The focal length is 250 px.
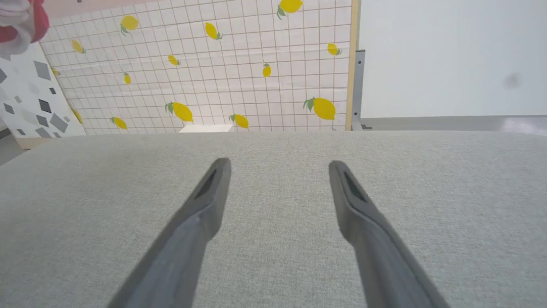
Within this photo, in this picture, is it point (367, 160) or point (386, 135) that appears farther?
point (386, 135)

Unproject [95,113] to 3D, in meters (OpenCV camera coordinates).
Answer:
(-0.828, -0.191, 1.135)

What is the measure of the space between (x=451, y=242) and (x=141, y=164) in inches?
16.44

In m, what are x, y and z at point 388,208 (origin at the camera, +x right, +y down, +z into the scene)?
(0.122, 0.058, 0.270)

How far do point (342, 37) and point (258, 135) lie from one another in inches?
21.17

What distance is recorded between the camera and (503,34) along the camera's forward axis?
2.753 feet

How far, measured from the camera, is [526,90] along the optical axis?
925 millimetres

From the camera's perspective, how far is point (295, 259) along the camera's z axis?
0.762ft

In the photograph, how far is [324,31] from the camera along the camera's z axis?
0.790m

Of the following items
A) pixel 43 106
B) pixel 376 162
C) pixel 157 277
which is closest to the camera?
pixel 157 277

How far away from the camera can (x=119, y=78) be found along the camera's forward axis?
1.012 metres

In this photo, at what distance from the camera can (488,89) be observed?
95.0cm

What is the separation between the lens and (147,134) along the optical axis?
0.516 m

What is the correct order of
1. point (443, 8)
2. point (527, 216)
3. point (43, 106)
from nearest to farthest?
point (527, 216)
point (443, 8)
point (43, 106)

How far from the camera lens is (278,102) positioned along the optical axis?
953 mm

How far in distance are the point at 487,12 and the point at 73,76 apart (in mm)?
1624

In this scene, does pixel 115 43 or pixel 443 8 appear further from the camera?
pixel 115 43

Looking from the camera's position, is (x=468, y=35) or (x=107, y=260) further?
(x=468, y=35)

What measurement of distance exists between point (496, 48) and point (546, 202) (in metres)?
0.905

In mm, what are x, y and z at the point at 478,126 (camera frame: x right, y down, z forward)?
(863, -115, 1037)

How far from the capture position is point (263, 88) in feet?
3.055

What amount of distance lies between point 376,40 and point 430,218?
862 mm

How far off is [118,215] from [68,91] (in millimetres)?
1143
